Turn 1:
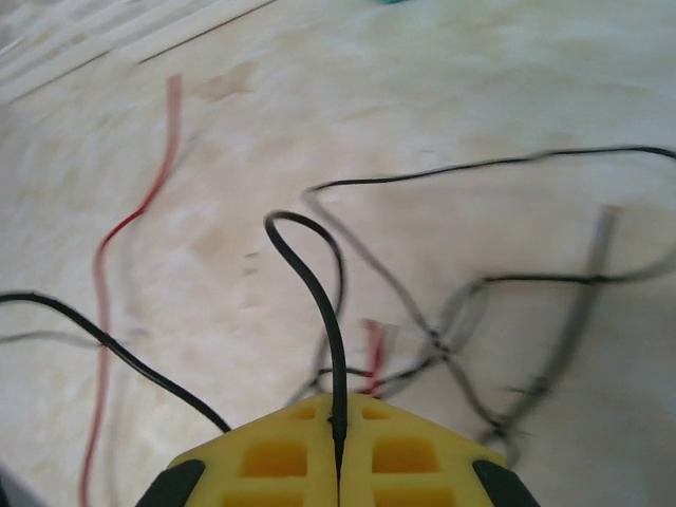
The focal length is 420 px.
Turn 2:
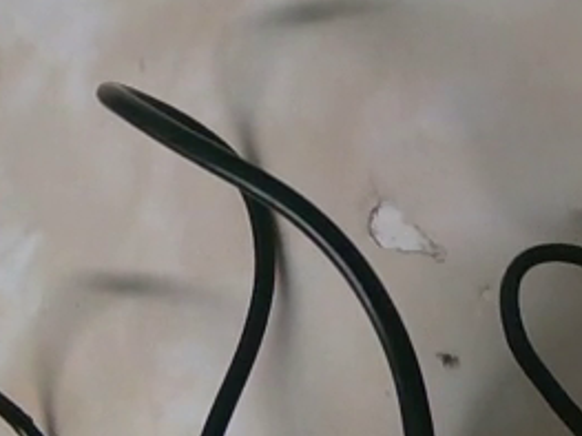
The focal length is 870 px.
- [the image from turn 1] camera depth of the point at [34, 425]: 27 cm
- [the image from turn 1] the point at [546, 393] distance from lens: 13 cm
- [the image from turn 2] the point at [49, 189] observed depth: 15 cm
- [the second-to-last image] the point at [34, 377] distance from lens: 28 cm
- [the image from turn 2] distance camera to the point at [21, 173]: 16 cm
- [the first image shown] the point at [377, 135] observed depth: 20 cm
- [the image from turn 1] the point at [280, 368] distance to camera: 19 cm
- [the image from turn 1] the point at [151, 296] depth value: 25 cm
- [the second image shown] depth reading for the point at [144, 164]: 14 cm
